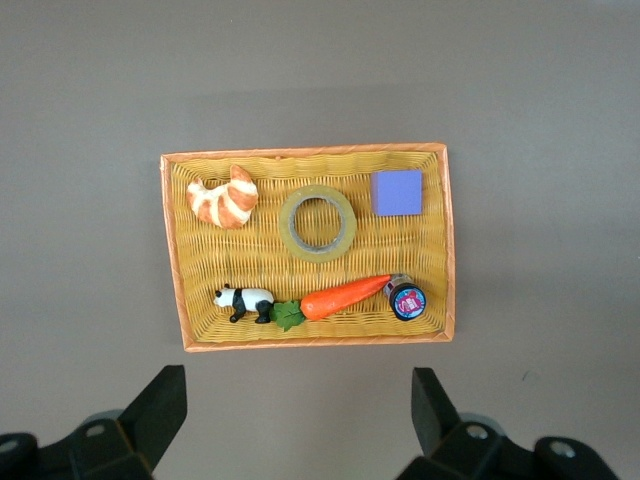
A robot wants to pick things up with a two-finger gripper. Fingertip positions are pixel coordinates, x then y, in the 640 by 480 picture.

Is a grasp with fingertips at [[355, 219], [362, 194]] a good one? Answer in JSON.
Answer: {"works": false, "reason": "finger_hits_object"}

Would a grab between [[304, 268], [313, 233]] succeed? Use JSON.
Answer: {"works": true}

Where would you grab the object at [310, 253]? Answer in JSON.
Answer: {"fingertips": [[333, 223], [360, 225]]}

